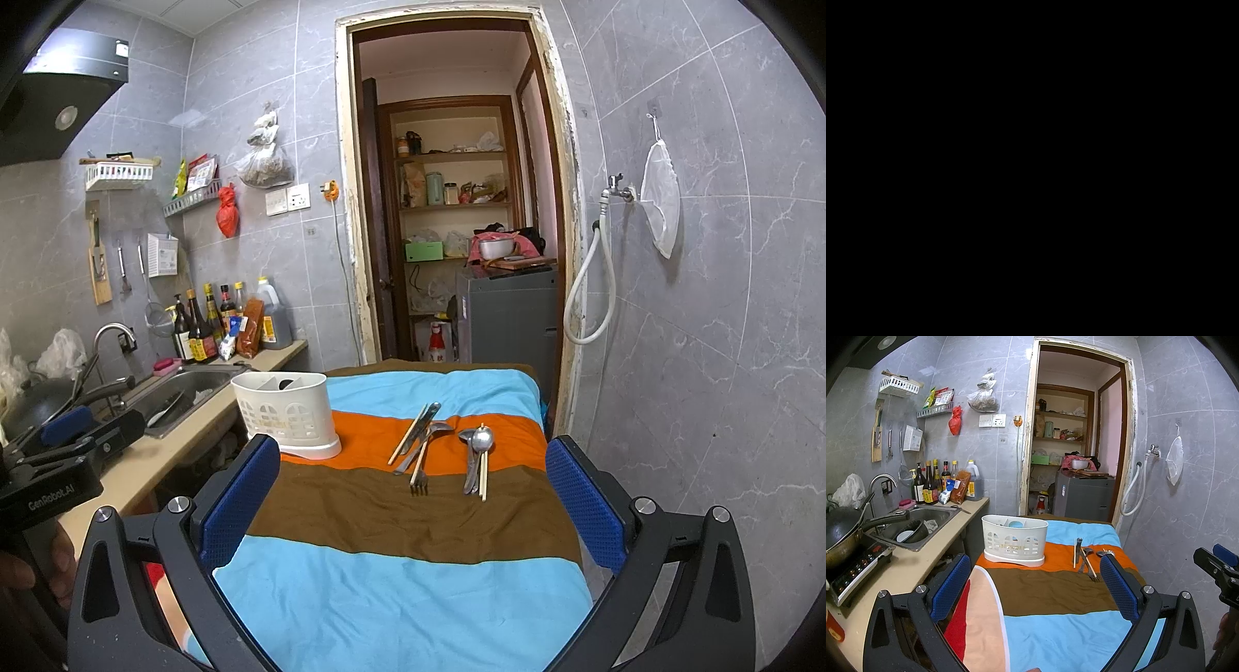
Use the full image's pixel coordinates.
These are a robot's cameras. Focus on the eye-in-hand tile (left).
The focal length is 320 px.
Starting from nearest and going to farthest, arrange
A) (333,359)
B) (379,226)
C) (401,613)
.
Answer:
(401,613) < (333,359) < (379,226)

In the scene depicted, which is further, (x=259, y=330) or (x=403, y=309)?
(x=403, y=309)

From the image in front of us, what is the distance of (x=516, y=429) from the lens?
51.6 cm

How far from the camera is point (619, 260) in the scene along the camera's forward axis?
2.620ft

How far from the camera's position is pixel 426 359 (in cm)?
207.7

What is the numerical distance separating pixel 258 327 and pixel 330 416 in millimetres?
656

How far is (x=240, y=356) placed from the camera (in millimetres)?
1010

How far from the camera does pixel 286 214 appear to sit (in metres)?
0.970

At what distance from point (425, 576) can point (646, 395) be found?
0.765m

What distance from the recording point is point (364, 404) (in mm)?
628

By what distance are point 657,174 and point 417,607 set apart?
0.858 metres

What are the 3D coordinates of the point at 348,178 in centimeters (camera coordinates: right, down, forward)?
(-19.7, -54.3, 91.6)

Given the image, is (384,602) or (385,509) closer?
(384,602)

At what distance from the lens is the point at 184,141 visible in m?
0.888

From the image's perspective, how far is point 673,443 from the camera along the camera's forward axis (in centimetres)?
53.0

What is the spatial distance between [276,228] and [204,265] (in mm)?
389

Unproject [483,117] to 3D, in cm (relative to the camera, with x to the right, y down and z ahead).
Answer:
(55.4, -168.6, 187.6)
